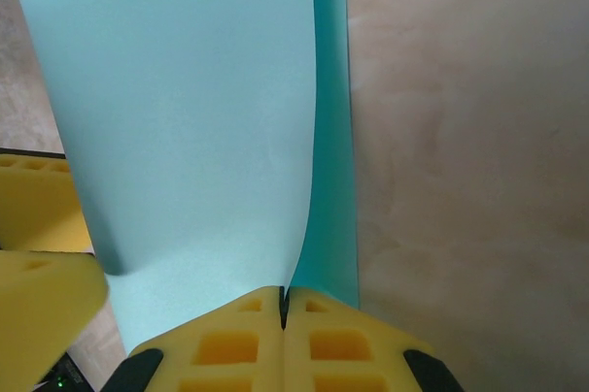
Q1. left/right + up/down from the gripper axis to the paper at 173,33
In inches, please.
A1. left: 1.1 in, up: 2.4 in

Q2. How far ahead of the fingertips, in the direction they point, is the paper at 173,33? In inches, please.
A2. ~1.1 in

